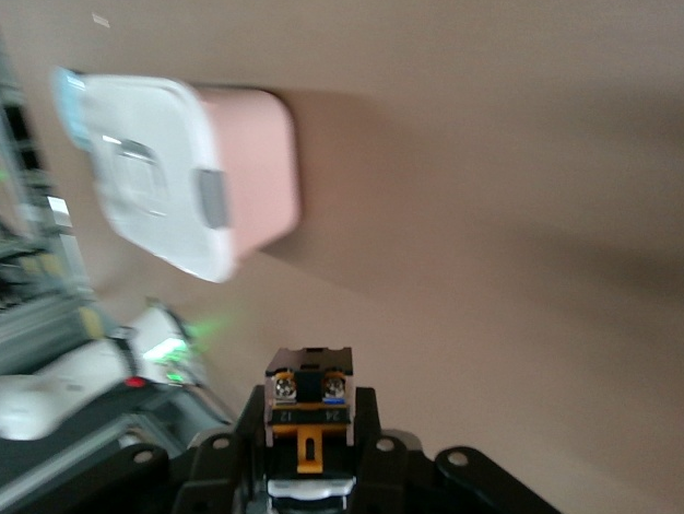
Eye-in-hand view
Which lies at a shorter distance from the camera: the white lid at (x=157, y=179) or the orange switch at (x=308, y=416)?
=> The orange switch
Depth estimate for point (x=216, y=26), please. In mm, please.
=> 596 millimetres
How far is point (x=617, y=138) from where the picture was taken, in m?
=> 0.326 metres
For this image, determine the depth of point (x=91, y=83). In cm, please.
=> 57.6 centimetres
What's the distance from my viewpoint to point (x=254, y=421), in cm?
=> 13.2 centimetres
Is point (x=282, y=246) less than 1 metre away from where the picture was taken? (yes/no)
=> Yes
